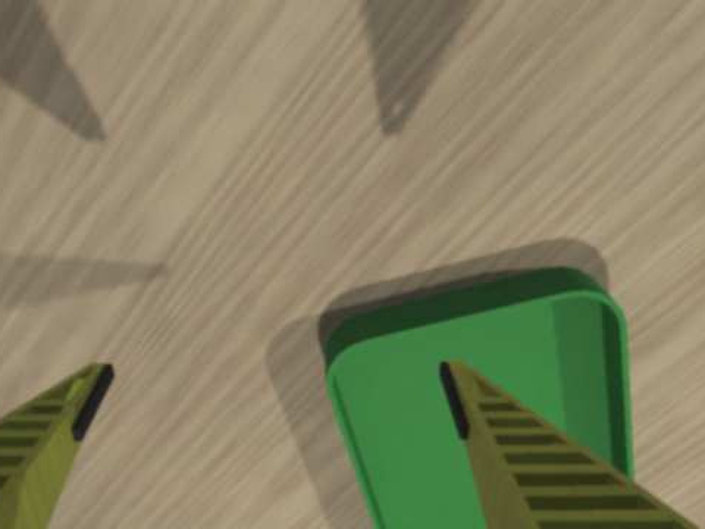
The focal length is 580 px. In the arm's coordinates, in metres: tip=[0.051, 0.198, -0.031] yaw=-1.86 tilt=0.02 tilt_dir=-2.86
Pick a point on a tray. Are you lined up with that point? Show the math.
Tray: pixel (511, 350)
Where the gripper would land: (285, 256)
Error right in the picture ≈ 0.084 m
Error up in the picture ≈ -0.039 m
Picture right, in the arm's axes = (cos(yaw), sin(yaw)) = (cos(-1.86), sin(-1.86)) = (-0.285, -0.958)
Picture up, in the arm's axes = (-sin(yaw), cos(yaw)) = (0.958, -0.285)
Move = error right × picture right + error up × picture up = 0.084 × (-0.285, -0.958) + (-0.039) × (0.958, -0.285) = (-0.061, -0.069) m
Goal = tip + move = (0.051, 0.198) + (-0.061, -0.069) = (-0.010, 0.129) m
Length of the move = √((-0.061)² + (-0.069)²) = 0.092 m
Lined up (within 0.02 m)? 0.092 ≥ 0.02, so no
